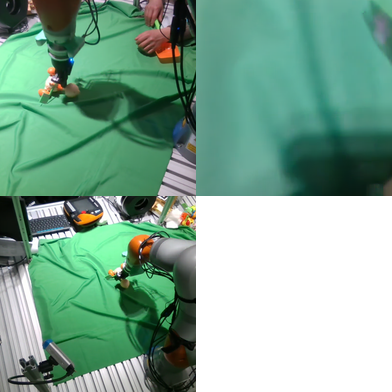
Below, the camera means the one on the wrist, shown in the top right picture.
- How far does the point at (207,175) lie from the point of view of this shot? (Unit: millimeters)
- Approximately 278mm.
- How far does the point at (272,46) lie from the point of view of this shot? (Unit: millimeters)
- Approximately 273mm.
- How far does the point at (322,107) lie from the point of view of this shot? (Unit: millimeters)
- Approximately 275mm.
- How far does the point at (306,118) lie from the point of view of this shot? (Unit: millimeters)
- Approximately 275mm.
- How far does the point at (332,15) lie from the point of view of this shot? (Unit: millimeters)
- Approximately 271mm.
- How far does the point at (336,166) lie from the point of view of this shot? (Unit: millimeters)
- Approximately 276mm.
